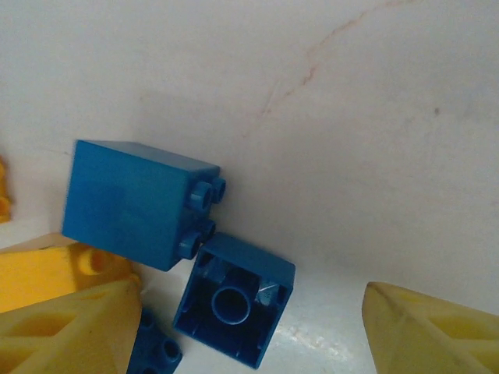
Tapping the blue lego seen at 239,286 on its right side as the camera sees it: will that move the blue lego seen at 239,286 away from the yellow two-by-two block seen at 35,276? no
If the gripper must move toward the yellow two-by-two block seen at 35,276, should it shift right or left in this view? left
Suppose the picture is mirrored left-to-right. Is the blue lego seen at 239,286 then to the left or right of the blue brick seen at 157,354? left
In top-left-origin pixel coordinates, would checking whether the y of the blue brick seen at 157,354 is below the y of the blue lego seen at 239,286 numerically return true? no
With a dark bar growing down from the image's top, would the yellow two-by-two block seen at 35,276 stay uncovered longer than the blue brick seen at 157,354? no
